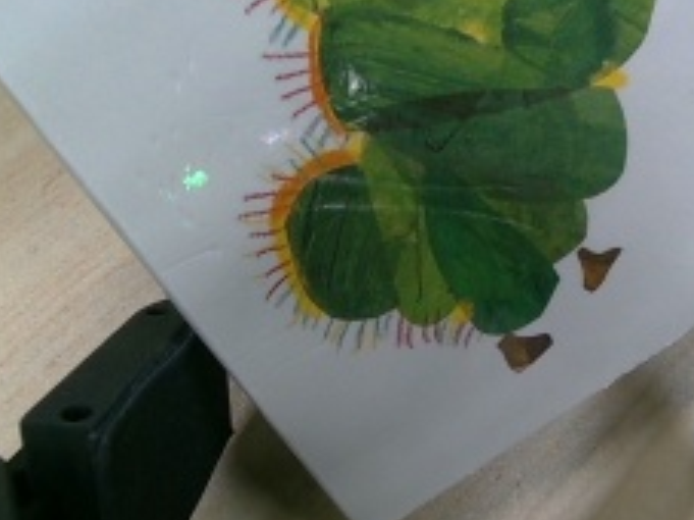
> Looking at this photo, what's the depth of point column 591, row 298? Roughly is fine. Say it as you would aloud.
Seven centimetres.
> Looking at this photo, what's the depth of point column 126, row 53? Roughly is fine. Say it as you would aloud.
Seven centimetres.
> Looking at this photo, what's the depth of point column 414, row 325? Roughly is fine. Say it as you would aloud.
Eight centimetres.
> Looking at this photo, what's the depth of point column 359, row 420? Roughly is fine. Say it as you would aloud.
Eight centimetres.
> Looking at this photo, what's the depth of point column 597, row 133? Roughly is fine. Say it as you would aloud.
Seven centimetres.
